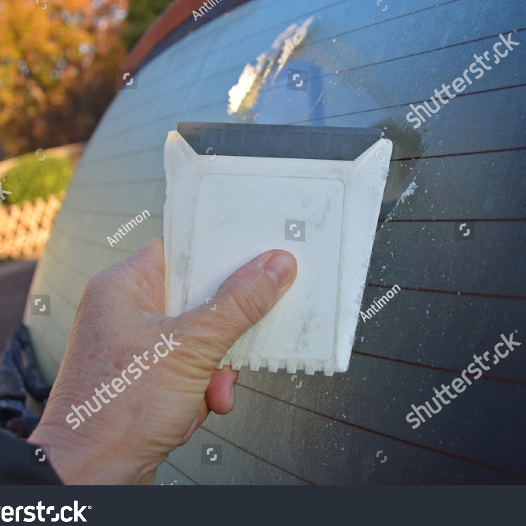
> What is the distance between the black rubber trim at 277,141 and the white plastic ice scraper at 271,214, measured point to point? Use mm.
Estimated: 37 mm.
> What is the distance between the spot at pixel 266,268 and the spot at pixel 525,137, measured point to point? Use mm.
Estimated: 123 mm.
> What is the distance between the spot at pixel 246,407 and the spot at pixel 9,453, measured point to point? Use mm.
Estimated: 113 mm.
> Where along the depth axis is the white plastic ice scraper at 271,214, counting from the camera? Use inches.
Roughly 9.6 in.
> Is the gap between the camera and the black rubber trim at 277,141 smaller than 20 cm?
no
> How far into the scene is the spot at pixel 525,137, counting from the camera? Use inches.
About 8.9 in.
